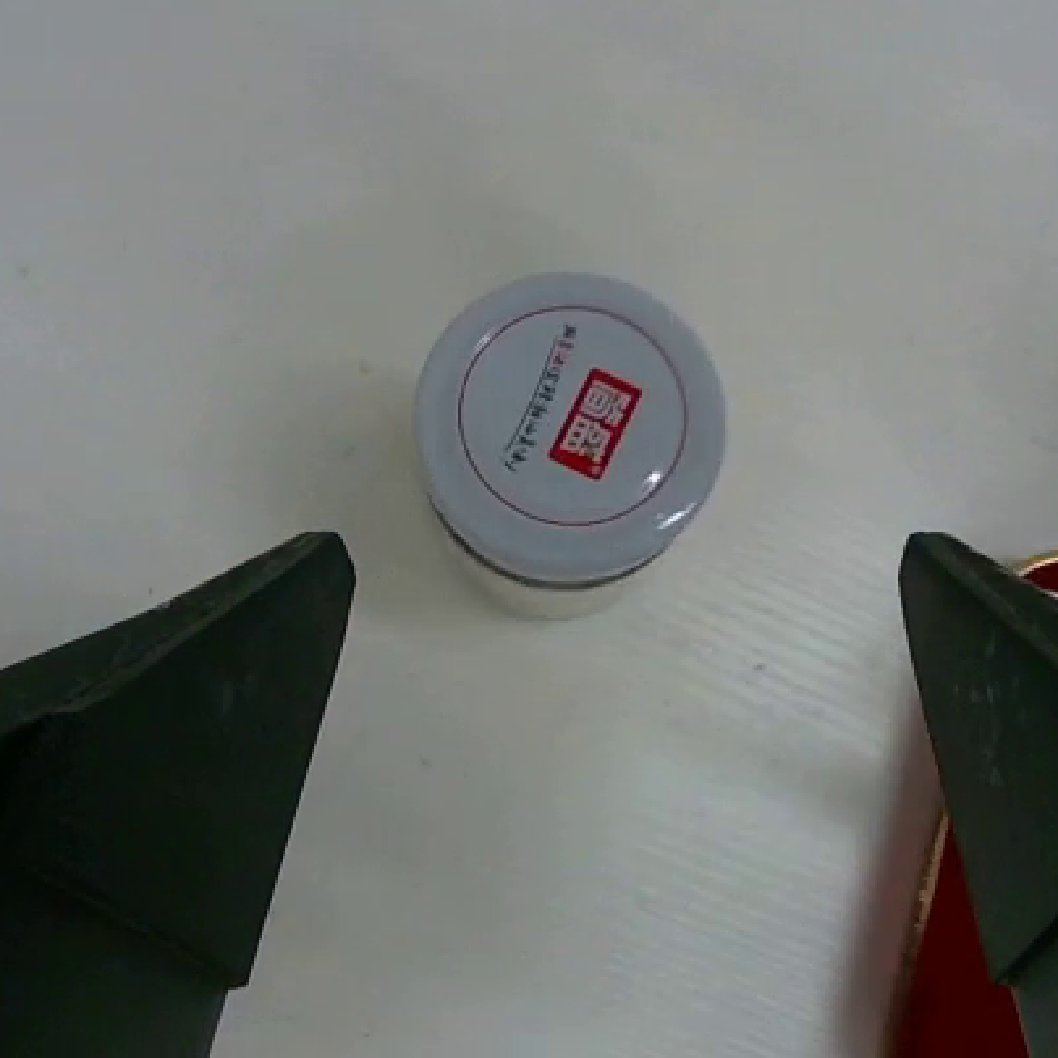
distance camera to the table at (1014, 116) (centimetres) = 34.9
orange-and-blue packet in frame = No
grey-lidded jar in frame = Yes
